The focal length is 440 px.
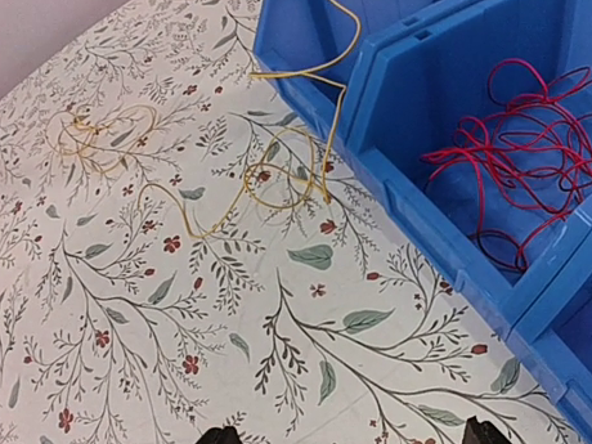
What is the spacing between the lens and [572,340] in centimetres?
21.8

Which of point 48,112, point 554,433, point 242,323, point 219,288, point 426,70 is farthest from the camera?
point 48,112

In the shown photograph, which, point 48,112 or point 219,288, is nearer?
point 219,288

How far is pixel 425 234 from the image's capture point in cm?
24.1

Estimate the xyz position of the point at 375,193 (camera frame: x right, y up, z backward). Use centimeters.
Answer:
(5.1, 1.8, -27.7)

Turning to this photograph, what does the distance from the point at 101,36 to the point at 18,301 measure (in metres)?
0.47

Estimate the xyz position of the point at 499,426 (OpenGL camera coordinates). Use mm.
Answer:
(113, -117, -210)

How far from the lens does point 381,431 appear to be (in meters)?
0.23

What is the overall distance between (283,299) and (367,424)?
3.99 inches

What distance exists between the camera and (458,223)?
28.3 cm

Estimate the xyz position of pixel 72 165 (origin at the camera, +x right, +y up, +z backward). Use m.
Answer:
(-0.257, 0.064, -0.457)

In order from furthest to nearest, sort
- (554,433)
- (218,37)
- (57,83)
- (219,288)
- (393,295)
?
(57,83) > (218,37) > (219,288) > (393,295) > (554,433)

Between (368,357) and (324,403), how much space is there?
39 millimetres

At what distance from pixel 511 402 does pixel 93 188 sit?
0.41 meters

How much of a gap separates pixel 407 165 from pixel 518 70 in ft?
0.39

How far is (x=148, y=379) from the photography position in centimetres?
29.0

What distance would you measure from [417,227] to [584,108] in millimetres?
200

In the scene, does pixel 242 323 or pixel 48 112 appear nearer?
pixel 242 323

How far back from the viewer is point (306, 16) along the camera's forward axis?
1.160 feet

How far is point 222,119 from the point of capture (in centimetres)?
41.6

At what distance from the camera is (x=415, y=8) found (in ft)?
1.30

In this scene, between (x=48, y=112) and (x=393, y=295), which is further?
(x=48, y=112)

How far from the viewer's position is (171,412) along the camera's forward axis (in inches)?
10.71
